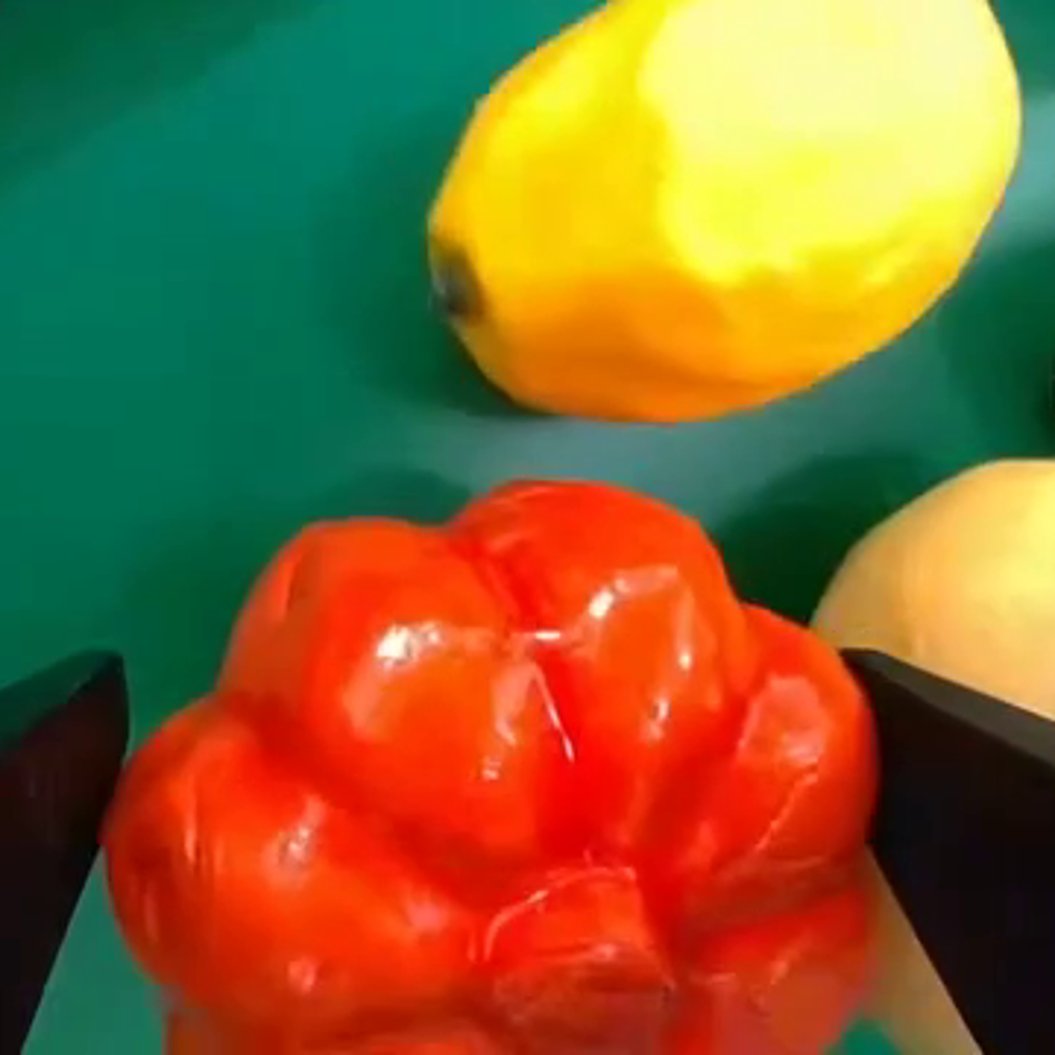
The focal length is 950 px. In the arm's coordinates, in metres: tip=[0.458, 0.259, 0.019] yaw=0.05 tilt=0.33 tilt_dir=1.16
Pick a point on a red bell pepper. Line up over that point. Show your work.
Red bell pepper: pixel (487, 748)
Spot straight below the gripper: (489, 701)
Gap right in the image ~ -0.011 m
Gap up in the image ~ 0.007 m, after correcting for the viewing angle (in raw pixels, the point is below the landing spot)
Image right, in the arm's axes = (cos(yaw), sin(yaw)) = (cos(0.05), sin(0.05)) = (0.999, 0.050)
Image up, in the arm's axes = (-sin(yaw), cos(yaw)) = (-0.050, 0.999)
Move = gap right * image right + gap up * image up = -0.011 * (0.999, 0.050) + 0.007 * (-0.050, 0.999) = (-0.011, 0.006) m
New position = tip + move = (0.458, 0.259) + (-0.011, 0.006) = (0.447, 0.265) m
Distance to move = sqrt((-0.011)**2 + 0.006**2) = 0.013 m
Lined up before the move (within 0.02 m)? 0.013 < 0.02, so yes
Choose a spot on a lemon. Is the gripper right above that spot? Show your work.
Lemon: pixel (734, 189)
Spot straight below the gripper: (489, 701)
Gap right in the image ~ 0.013 m
Gap up in the image ~ 0.050 m
Image right, in the arm's axes = (cos(yaw), sin(yaw)) = (cos(0.05), sin(0.05)) = (0.999, 0.050)
Image up, in the arm's axes = (-sin(yaw), cos(yaw)) = (-0.050, 0.999)
Move = gap right * image right + gap up * image up = 0.013 * (0.999, 0.050) + 0.050 * (-0.050, 0.999) = (0.010, 0.051) m
New position = tip + move = (0.458, 0.259) + (0.010, 0.051) = (0.468, 0.310) m
Distance to move = sqrt(0.010**2 + 0.051**2) = 0.052 m
Lined up (within 0.02 m)? 0.052 >= 0.02, so no
